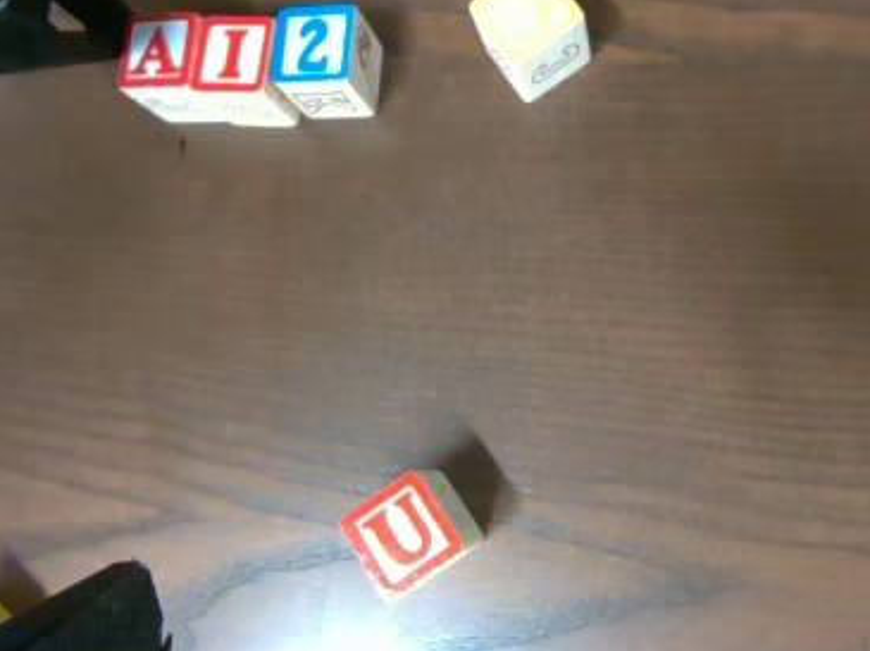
The pale block @ (x=327, y=58) on the left side of the tool? Yes or no?
Yes

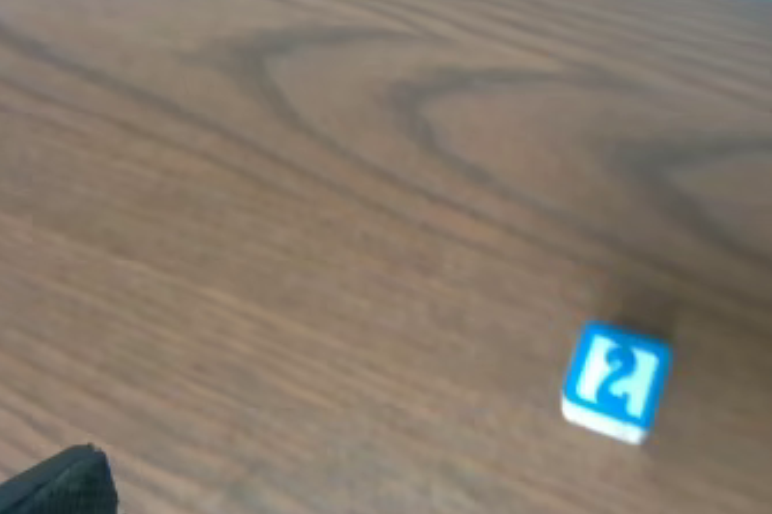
The block @ (x=621, y=360) on the left side of the tool? Yes or no?
No

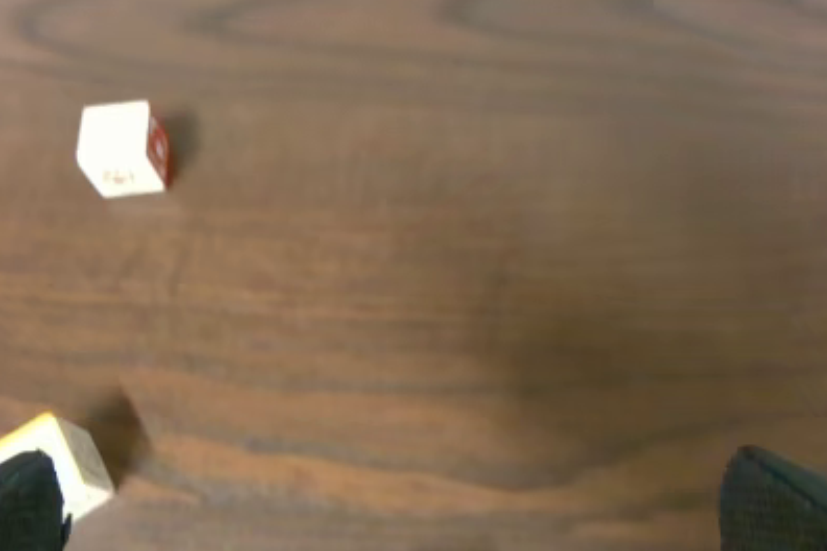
The white block @ (x=124, y=140) on the left side of the tool? Yes or no?
Yes

